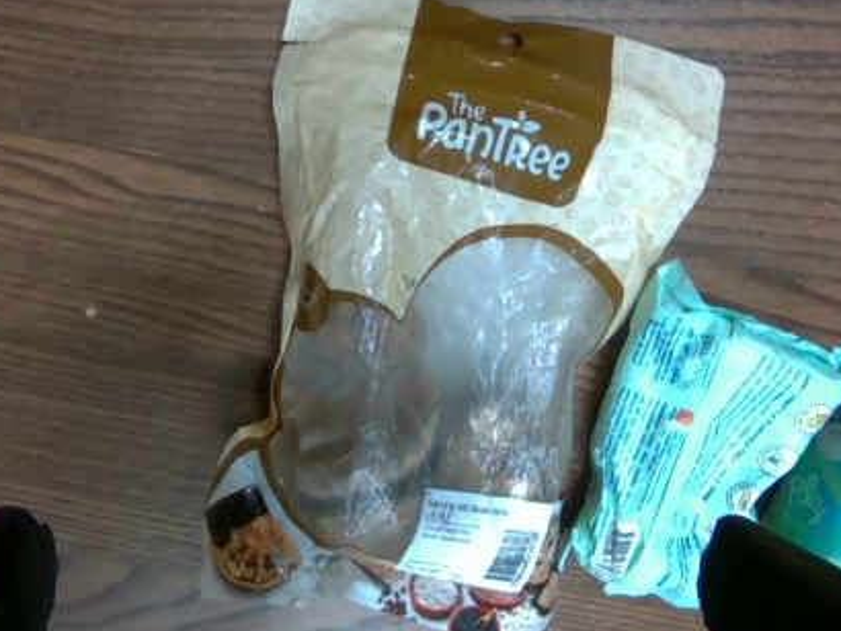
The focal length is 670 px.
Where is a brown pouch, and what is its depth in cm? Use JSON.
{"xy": [499, 144], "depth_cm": 21.6}
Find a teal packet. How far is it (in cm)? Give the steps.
Pixel: (727, 390)
Edge pixels: (620, 592), (757, 322)
Apparent size = sqrt((757 - 620)**2 + (592 - 322)**2) = 303 px
True size ~ 11.0 cm
Distance = focal length * true size / apparent size = 670 * 11.0 / 303 = 24.3 cm
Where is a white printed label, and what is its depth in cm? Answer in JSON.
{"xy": [481, 533], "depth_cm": 22.9}
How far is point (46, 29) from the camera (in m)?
0.235
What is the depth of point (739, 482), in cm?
23.5
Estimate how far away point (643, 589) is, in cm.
24.6
